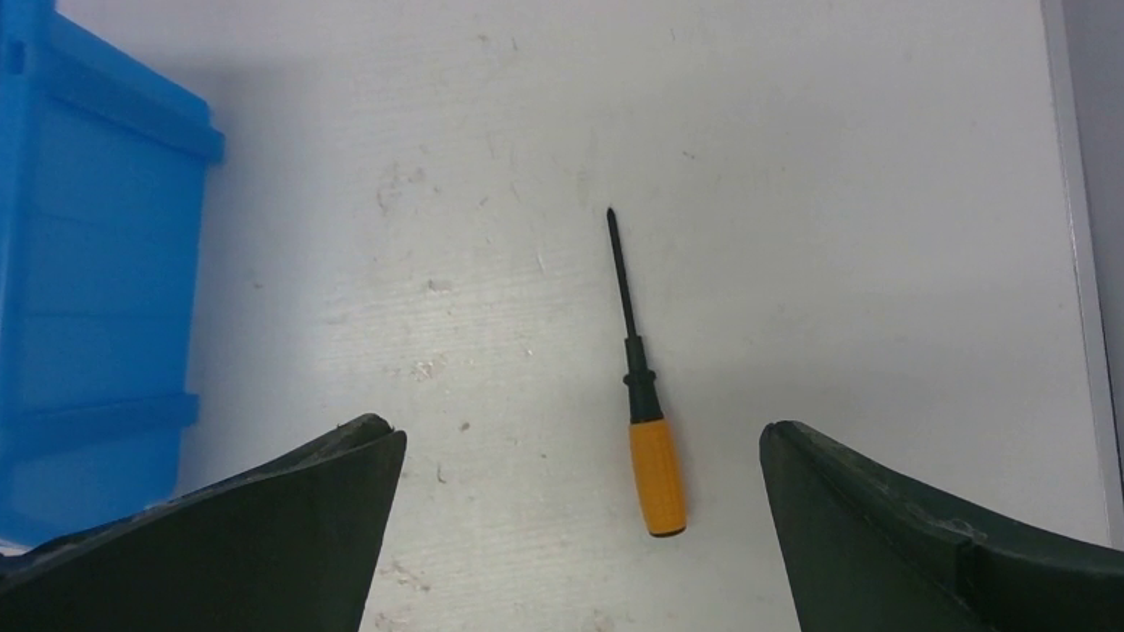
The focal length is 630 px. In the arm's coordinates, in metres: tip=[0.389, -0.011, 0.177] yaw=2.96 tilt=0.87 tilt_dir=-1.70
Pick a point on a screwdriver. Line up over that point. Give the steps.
Screwdriver: pixel (643, 392)
Going straight down, the gripper lands at: (604, 381)
Error right in the image ≈ 0.019 m
Error up in the image ≈ -0.004 m
Image right, in the arm's axes = (cos(yaw), sin(yaw)) = (cos(2.96), sin(2.96)) = (-0.984, 0.181)
Image up, in the arm's axes = (-sin(yaw), cos(yaw)) = (-0.181, -0.984)
Move = error right × image right + error up × image up = 0.019 × (-0.984, 0.181) + (-0.004) × (-0.181, -0.984) = (-0.018, 0.007) m
New position = tip + move = (0.389, -0.011) + (-0.018, 0.007) = (0.371, -0.004) m
Length of the move = √((-0.018)² + 0.007²) = 0.019 m
Lined up already (within 0.02 m)? 0.019 < 0.02, so yes
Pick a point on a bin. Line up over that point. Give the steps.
Bin: pixel (83, 290)
Going straight down, the gripper lands at: (604, 381)
Error right in the image ≈ -0.211 m
Error up in the image ≈ 0.042 m
Image right, in the arm's axes = (cos(yaw), sin(yaw)) = (cos(2.96), sin(2.96)) = (-0.984, 0.181)
Image up, in the arm's axes = (-sin(yaw), cos(yaw)) = (-0.181, -0.984)
Move = error right × image right + error up × image up = -0.211 × (-0.984, 0.181) + 0.042 × (-0.181, -0.984) = (0.200, -0.080) m
New position = tip + move = (0.389, -0.011) + (0.200, -0.080) = (0.589, -0.091) m
Length of the move = √(0.200² + (-0.080)²) = 0.215 m
Lined up already (within 0.02 m)? 0.215 ≥ 0.02, so no
